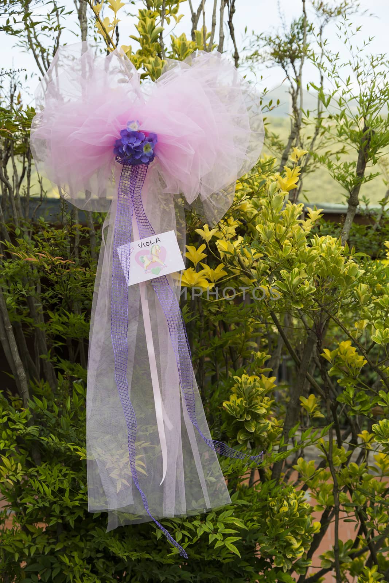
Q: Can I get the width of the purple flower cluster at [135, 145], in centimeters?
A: That'd be about 8.2 cm.
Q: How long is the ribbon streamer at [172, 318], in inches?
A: I'd put the ribbon streamer at [172, 318] at 33.9 in.
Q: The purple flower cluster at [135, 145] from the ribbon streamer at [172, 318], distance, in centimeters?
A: Around 38.0 cm, point to point.
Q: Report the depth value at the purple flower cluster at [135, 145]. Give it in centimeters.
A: Looks like 155.6 cm.
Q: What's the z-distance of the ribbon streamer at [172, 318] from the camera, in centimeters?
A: The camera is 167.4 cm from the ribbon streamer at [172, 318].
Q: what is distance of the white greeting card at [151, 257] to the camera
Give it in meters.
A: 1.622 m.
